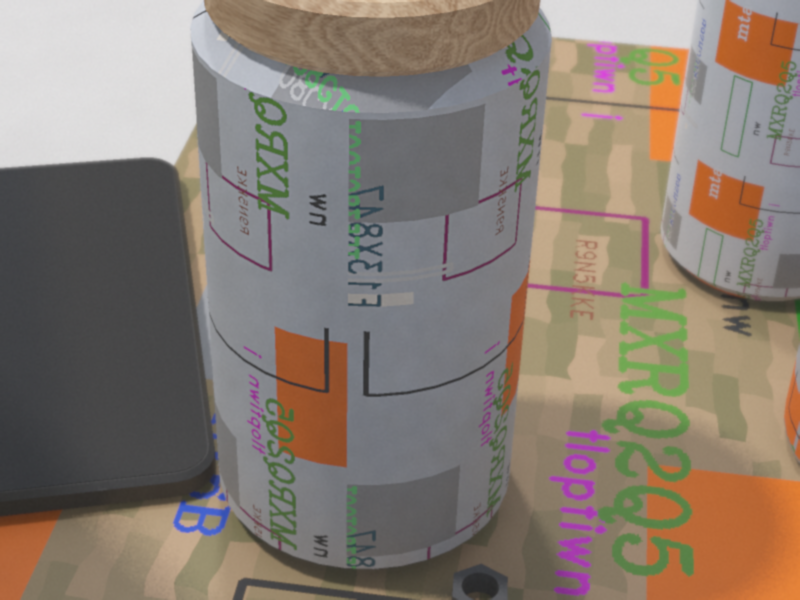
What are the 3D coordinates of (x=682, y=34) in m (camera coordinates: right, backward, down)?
(0.117, -0.596, -0.110)

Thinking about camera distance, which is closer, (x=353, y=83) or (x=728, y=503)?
(x=353, y=83)

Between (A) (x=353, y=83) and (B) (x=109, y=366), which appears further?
(B) (x=109, y=366)

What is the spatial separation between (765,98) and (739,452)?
99 millimetres

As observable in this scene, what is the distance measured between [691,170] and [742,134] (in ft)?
0.08

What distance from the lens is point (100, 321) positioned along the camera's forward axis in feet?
1.36

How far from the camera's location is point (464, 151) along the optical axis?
0.28m

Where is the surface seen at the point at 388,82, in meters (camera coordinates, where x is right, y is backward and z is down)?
(-0.002, -0.271, -0.041)

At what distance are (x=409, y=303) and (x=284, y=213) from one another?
32 millimetres

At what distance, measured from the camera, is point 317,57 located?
26.8 cm

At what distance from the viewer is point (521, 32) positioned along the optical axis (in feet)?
0.93

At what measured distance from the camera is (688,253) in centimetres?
44.5

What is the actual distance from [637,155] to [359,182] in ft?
0.83

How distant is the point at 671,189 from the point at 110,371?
0.18 m

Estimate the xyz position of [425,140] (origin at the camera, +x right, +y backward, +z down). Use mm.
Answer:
(5, -276, -31)

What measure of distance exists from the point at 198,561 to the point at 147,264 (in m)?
0.12

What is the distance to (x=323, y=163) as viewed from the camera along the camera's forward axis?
27.8 cm

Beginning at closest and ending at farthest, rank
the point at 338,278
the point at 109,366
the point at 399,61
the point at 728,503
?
1. the point at 399,61
2. the point at 338,278
3. the point at 728,503
4. the point at 109,366

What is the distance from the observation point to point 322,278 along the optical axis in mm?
294

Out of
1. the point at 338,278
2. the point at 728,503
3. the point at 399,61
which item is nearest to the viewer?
the point at 399,61

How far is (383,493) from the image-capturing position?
0.33 metres

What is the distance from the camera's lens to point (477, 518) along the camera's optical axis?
1.151 ft
